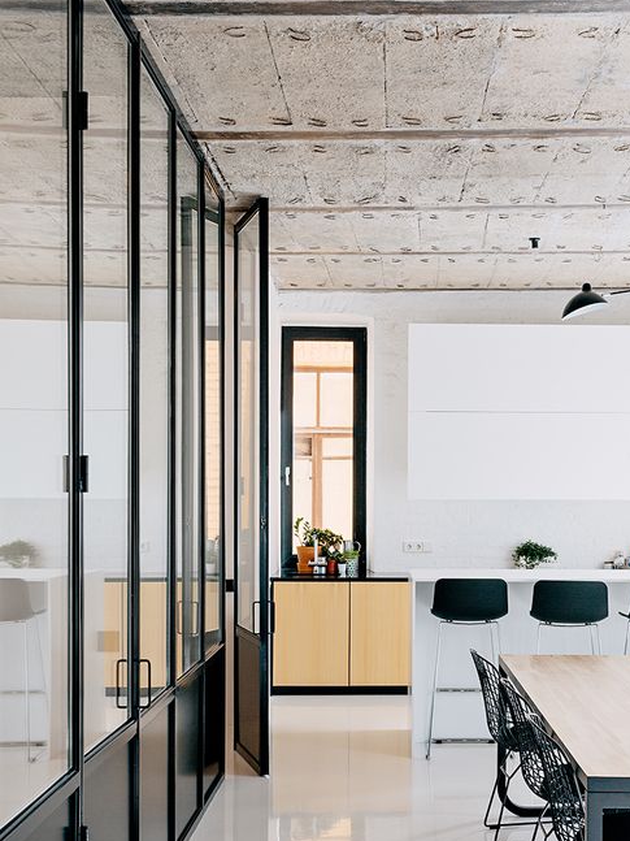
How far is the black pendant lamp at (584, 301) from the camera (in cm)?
602.0
